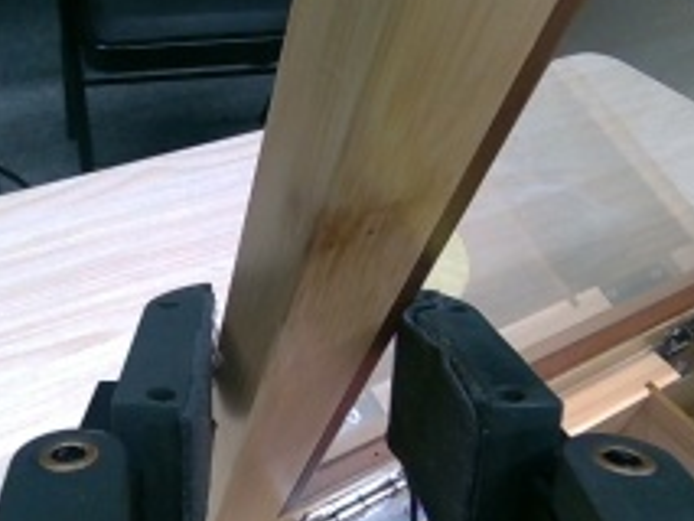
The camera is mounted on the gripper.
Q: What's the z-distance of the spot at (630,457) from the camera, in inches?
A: About 2.9 inches.
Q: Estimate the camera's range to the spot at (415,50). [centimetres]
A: About 6.7 centimetres.
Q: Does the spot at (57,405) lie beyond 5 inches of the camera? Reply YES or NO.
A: YES.
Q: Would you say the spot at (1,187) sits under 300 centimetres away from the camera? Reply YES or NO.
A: YES.
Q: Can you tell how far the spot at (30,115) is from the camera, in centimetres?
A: About 148.8 centimetres.
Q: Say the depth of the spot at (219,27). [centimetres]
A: About 102.1 centimetres.
